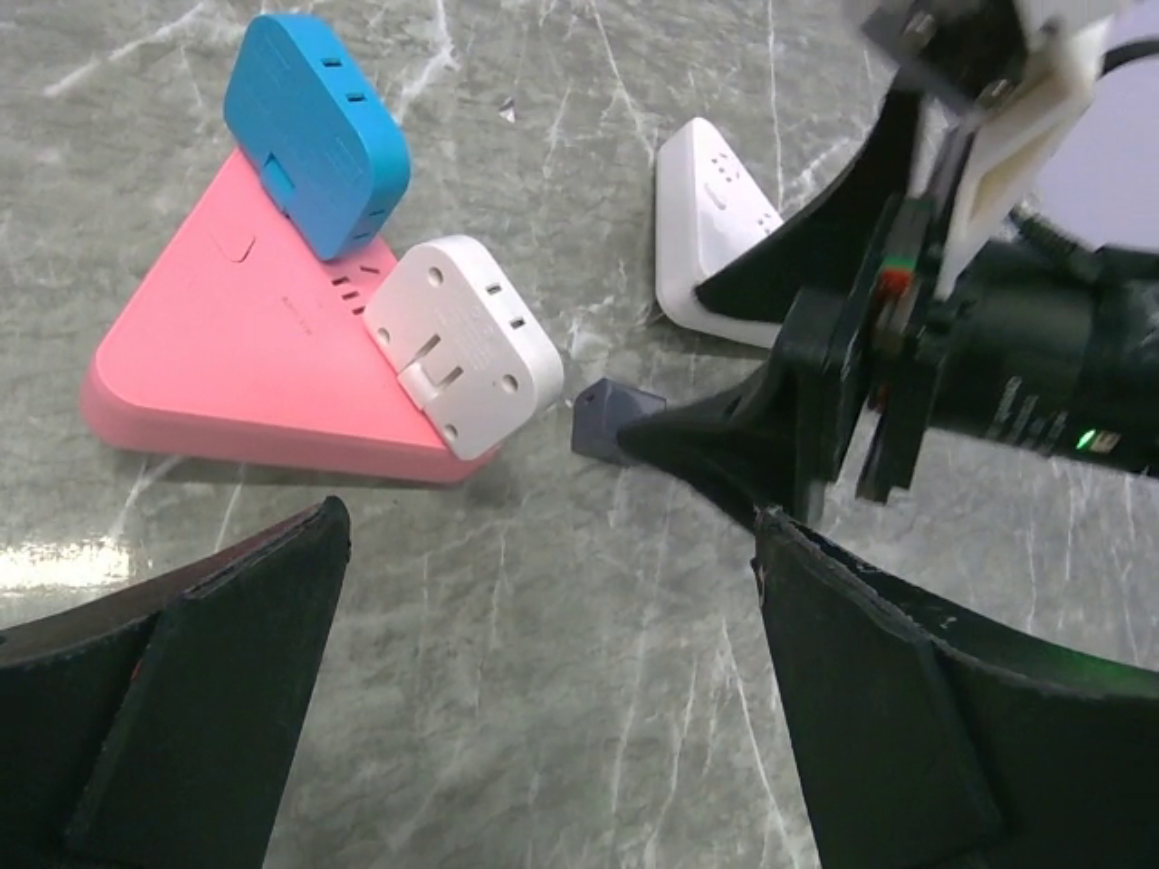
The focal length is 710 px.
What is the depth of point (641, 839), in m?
0.283
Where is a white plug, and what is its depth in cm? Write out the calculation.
Position in the image: (448, 321)
Opposite edges: (403, 255), (519, 426)
Apparent span = √((519 − 403)² + (426 − 255)²) = 207 px
True span ≈ 6.4 cm
Distance = focal length × true span / apparent span = 710 × 6.4 / 207 = 22.0 cm
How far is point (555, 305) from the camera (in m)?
0.343
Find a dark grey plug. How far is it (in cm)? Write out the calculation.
Position in the image: (609, 406)
Opposite edges: (601, 459), (626, 386)
Apparent span = √((626 − 601)² + (459 − 386)²) = 77 px
True span ≈ 3.5 cm
Distance = focal length × true span / apparent span = 710 × 3.5 / 77 = 32.3 cm
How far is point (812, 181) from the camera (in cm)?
49.3
